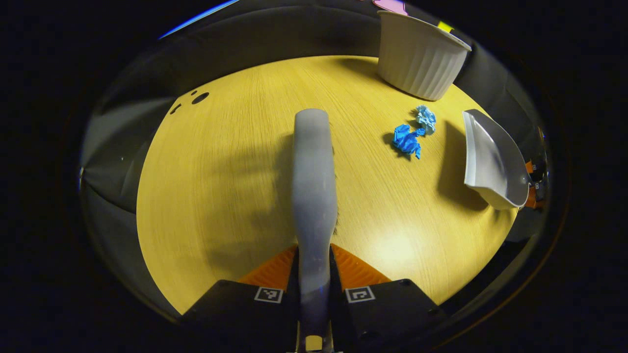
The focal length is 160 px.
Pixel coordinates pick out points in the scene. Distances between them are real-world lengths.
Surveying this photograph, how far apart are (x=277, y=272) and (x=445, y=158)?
27.6 cm

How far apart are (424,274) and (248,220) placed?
221 millimetres

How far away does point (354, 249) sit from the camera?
5.52 inches

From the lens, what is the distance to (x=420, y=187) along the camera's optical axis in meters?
0.164

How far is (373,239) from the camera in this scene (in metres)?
0.143

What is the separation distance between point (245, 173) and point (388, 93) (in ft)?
1.011

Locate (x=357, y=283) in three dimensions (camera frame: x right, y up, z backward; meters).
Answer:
(0.029, -0.075, -0.077)

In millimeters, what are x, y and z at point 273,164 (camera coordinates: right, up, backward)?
(-46, 21, -179)

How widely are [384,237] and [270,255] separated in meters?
0.120

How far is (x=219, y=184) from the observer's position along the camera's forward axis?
17.1cm

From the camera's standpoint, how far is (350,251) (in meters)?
0.139

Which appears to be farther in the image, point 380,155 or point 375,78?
point 375,78

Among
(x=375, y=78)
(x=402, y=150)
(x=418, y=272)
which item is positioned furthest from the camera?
(x=375, y=78)

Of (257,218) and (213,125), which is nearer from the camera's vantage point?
(257,218)

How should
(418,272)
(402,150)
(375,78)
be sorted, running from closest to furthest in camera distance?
(418,272) < (402,150) < (375,78)

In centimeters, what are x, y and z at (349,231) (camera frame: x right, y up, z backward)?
(3.7, -5.9, -14.8)

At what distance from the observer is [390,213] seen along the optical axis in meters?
0.154

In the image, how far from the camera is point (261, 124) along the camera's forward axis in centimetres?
20.8

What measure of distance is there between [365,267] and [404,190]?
4.46 inches

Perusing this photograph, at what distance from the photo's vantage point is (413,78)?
19.7cm

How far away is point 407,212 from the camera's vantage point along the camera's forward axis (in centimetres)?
15.3
